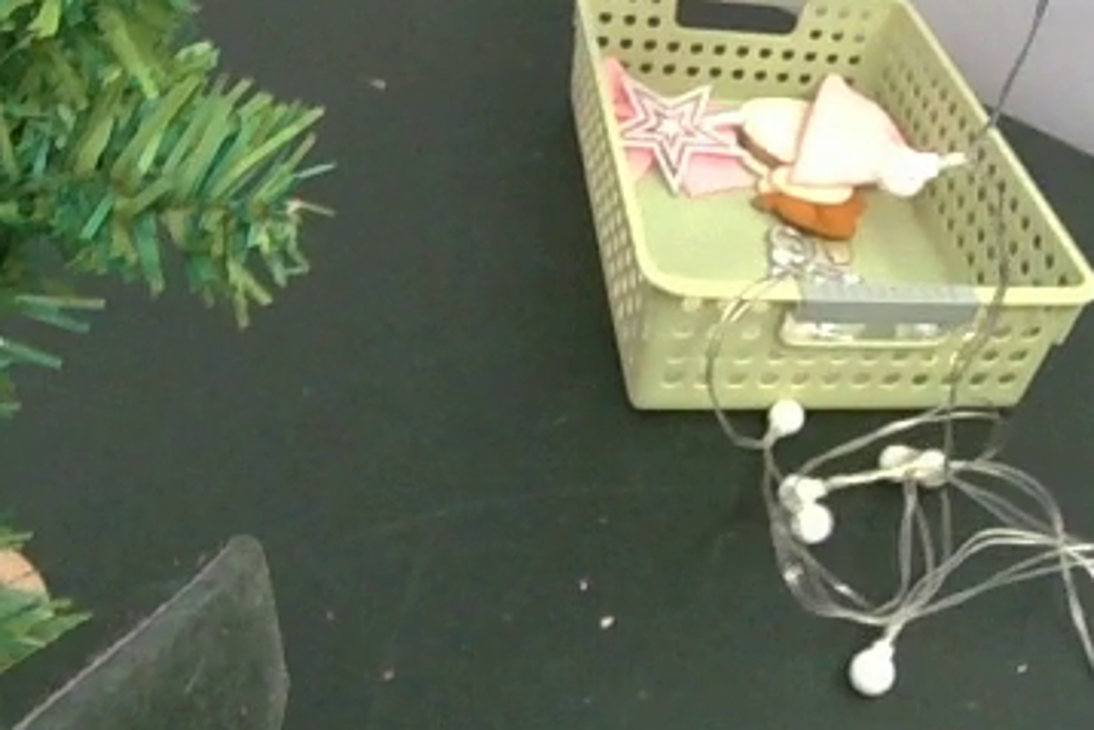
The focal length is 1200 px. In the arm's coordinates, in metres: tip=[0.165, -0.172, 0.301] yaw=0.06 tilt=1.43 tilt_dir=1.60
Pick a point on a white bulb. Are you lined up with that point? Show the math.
White bulb: at (872, 667)
Going straight down, the gripper lands: below the picture
Error right in the picture ≈ 0.116 m
Error up in the picture ≈ 0.210 m
Picture right, in the arm's axes = (cos(yaw), sin(yaw)) = (cos(0.06), sin(0.06)) = (0.998, 0.060)
Picture up, in the arm's axes = (-sin(yaw), cos(yaw)) = (-0.060, 0.998)
Move = error right × picture right + error up × picture up = 0.116 × (0.998, 0.060) + 0.210 × (-0.060, 0.998) = (0.103, 0.217) m
Goal = tip + move = (0.165, -0.172) + (0.103, 0.217) = (0.268, 0.045) m
Length of the move = √(0.103² + 0.217²) = 0.240 m
Lined up (within 0.02 m)? 0.240 ≥ 0.02, so no
